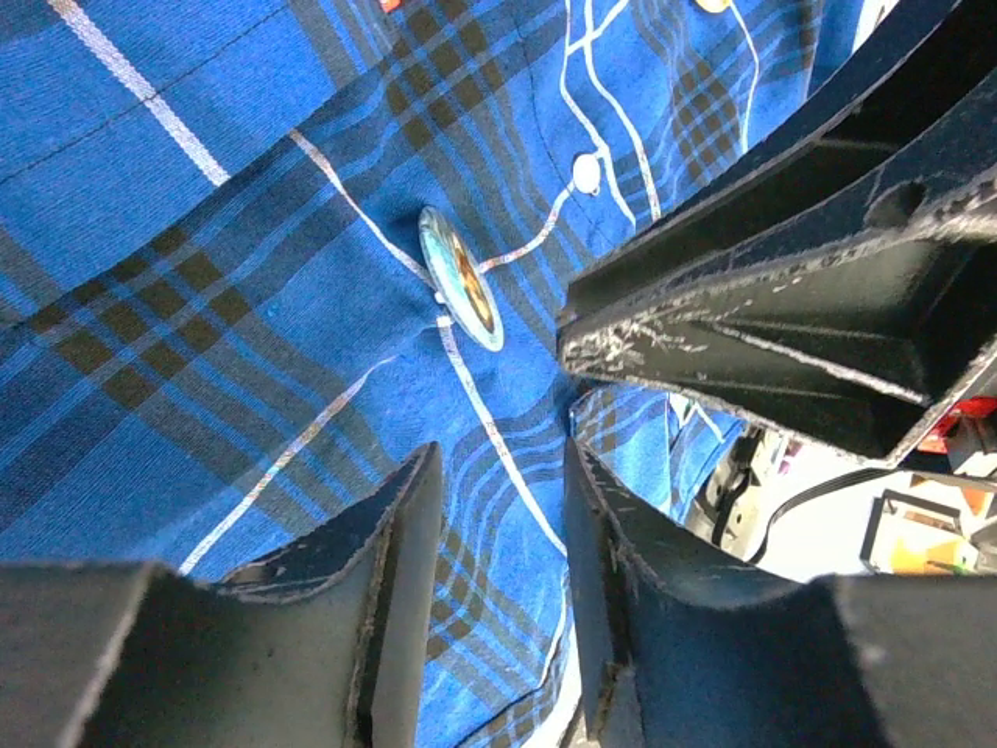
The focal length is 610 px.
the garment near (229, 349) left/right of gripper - Left
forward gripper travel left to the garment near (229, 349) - 0.7 cm
